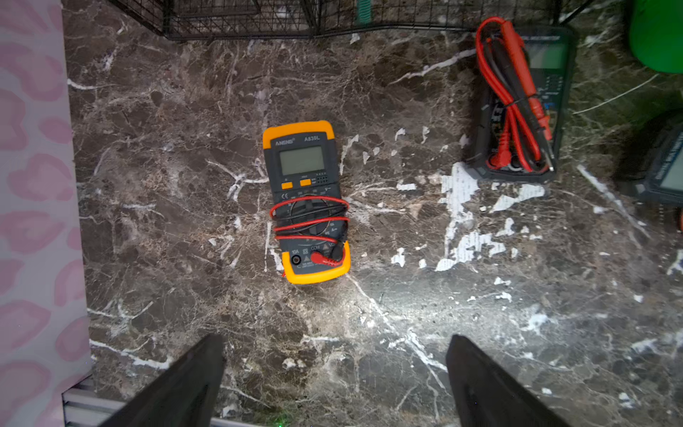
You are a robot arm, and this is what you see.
### Let's figure out how wide the broad multimeter at <300, 148> is. Reply in plain English.
The true width of the broad multimeter at <300, 148> is 2.5 inches.

### Estimate the distance from the camera to the broad multimeter at <300, 148>. Reply in plain English.
The distance between the lens and the broad multimeter at <300, 148> is 8.8 inches.

